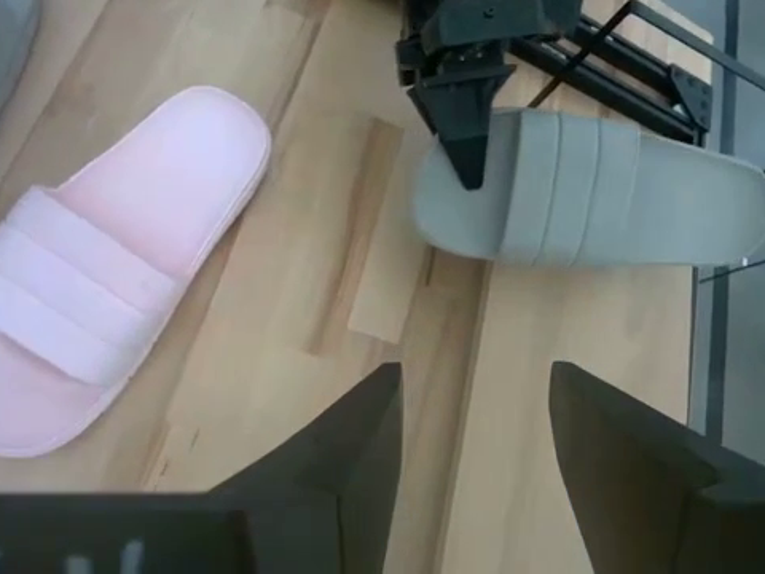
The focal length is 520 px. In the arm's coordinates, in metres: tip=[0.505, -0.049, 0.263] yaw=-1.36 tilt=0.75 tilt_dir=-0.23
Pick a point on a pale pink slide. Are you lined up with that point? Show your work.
Pale pink slide: at (64, 294)
Where the gripper would land if it went straight down: (303, 431)
Gap right in the image ~ -0.139 m
Gap up in the image ~ 0.064 m
Image right, in the arm's axes = (cos(yaw), sin(yaw)) = (cos(-1.36), sin(-1.36)) = (0.209, -0.978)
Image up, in the arm's axes = (-sin(yaw), cos(yaw)) = (0.978, 0.209)
Move = gap right * image right + gap up * image up = -0.139 * (0.209, -0.978) + 0.064 * (0.978, 0.209) = (0.034, 0.149) m
Goal = tip + move = (0.505, -0.049) + (0.034, 0.149) = (0.539, 0.100) m
Length of the move = sqrt(0.034**2 + 0.149**2) = 0.153 m
Lined up (within 0.02 m)? 0.153 >= 0.02, so no
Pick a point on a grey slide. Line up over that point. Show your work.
Grey slide: at (603, 196)
Where the gripper would land if it went straight down: (303, 431)
Gap right in the image ~ 0.154 m
Gap up in the image ~ 0.139 m
Image right, in the arm's axes = (cos(yaw), sin(yaw)) = (cos(-1.36), sin(-1.36)) = (0.209, -0.978)
Image up, in the arm's axes = (-sin(yaw), cos(yaw)) = (0.978, 0.209)
Move = gap right * image right + gap up * image up = 0.154 * (0.209, -0.978) + 0.139 * (0.978, 0.209) = (0.168, -0.122) m
Goal = tip + move = (0.505, -0.049) + (0.168, -0.122) = (0.673, -0.171) m
Length of the move = sqrt(0.168**2 + (-0.122)**2) = 0.208 m
Lined up to begin with (within 0.02 m)? 0.208 >= 0.02, so no
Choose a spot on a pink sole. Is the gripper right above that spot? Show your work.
Pink sole: at (163, 192)
Where the gripper would land if it went straight down: (303, 431)
Gap right in the image ~ -0.103 m
Gap up in the image ~ 0.139 m
Image right, in the arm's axes = (cos(yaw), sin(yaw)) = (cos(-1.36), sin(-1.36)) = (0.209, -0.978)
Image up, in the arm's axes = (-sin(yaw), cos(yaw)) = (0.978, 0.209)
Move = gap right * image right + gap up * image up = -0.103 * (0.209, -0.978) + 0.139 * (0.978, 0.209) = (0.114, 0.130) m
Goal = tip + move = (0.505, -0.049) + (0.114, 0.130) = (0.619, 0.081) m
Length of the move = sqrt(0.114**2 + 0.130**2) = 0.173 m
Lined up (within 0.02 m)? 0.173 >= 0.02, so no
